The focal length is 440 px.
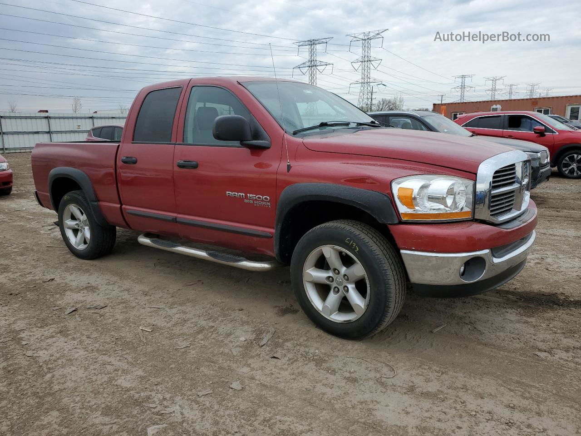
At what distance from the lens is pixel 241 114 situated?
359cm

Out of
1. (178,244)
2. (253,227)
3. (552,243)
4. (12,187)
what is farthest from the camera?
(12,187)

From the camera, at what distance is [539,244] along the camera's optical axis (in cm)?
538

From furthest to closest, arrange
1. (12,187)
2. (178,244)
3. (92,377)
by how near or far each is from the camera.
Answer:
1. (12,187)
2. (178,244)
3. (92,377)

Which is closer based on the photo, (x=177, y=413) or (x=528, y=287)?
(x=177, y=413)

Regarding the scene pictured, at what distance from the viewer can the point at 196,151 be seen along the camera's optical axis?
3775 mm

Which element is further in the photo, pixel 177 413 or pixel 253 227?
pixel 253 227

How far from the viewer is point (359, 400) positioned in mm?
2449

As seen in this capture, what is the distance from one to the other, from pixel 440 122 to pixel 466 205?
6083 mm

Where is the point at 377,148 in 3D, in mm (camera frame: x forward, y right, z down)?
(2902, 578, -460)

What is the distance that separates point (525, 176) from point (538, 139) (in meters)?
8.95

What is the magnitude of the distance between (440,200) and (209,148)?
6.52ft

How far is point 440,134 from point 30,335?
141 inches

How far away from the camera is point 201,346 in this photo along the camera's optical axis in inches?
122

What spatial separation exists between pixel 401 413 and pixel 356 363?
529 millimetres

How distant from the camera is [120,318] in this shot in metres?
3.59

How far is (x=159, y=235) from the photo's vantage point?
14.6 ft

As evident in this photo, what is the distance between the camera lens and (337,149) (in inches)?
119

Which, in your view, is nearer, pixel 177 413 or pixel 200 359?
pixel 177 413

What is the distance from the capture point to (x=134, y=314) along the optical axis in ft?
12.0

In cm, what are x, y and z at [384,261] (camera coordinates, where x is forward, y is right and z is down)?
(276, 60, 27)

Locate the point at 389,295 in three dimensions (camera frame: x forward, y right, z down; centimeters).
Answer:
(276, 63, 49)

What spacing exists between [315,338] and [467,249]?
1.25 m
